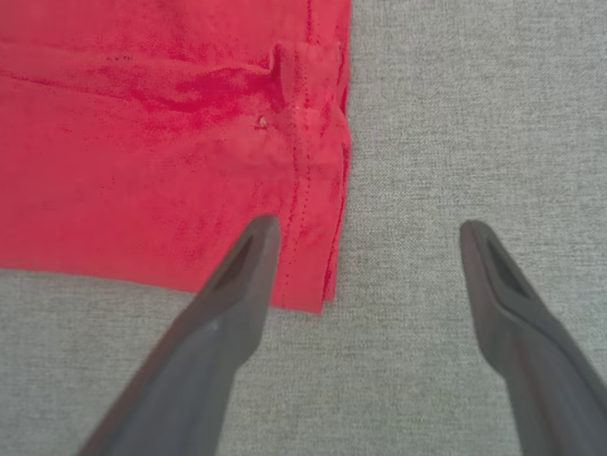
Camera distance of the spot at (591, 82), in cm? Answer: approx. 15.3 cm
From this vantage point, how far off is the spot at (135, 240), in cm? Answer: approx. 17.3 cm
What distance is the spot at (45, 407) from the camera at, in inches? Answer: approx. 7.2 in
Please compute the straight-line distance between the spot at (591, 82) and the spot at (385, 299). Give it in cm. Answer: approx. 10.9 cm
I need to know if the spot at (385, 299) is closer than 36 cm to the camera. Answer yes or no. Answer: yes
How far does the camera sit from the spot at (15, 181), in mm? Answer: approx. 185 mm
